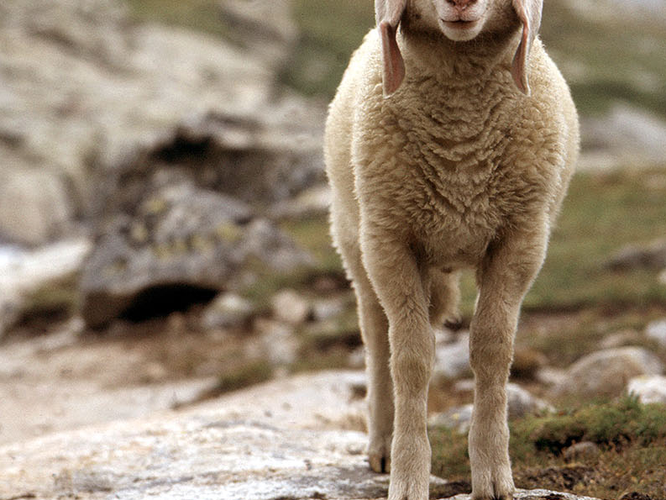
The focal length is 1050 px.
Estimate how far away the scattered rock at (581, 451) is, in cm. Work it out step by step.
Opposite edges: (562, 456), (598, 448)
Real size ~ 26.3 cm
Size in pixels = sqrt((598 - 562)**2 + (456 - 448)**2) = 37 px
Distance = focal length * real size / size in pixels = 1050 * 26.3 / 37 = 746.4 cm
